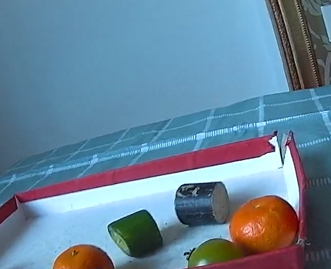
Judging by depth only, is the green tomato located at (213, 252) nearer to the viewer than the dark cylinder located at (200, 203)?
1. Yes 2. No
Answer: 1
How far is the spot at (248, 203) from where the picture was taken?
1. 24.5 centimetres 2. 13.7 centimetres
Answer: 1
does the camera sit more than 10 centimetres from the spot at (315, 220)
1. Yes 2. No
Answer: 1
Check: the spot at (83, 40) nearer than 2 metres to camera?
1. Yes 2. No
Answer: 1
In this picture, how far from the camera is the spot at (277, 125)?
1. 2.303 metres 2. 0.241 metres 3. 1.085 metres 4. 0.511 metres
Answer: 4
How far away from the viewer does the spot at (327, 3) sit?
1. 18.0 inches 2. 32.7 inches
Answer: 2
